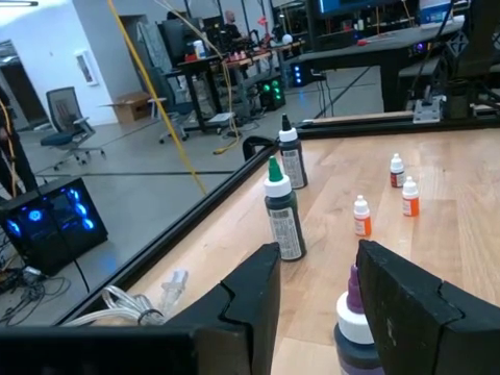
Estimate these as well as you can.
Q1. Determine if the purple bottle is positioned left of the end effector.
A1. no

Q2. The purple bottle relative to the end effector axis, up/down, as seen from the wrist camera in centimetres? Spell it out.
A2. down by eleven centimetres

Q3. how far till the fingertips are even with the purple bottle
(Unit: centimetres) Spell it out.
A3. seven centimetres

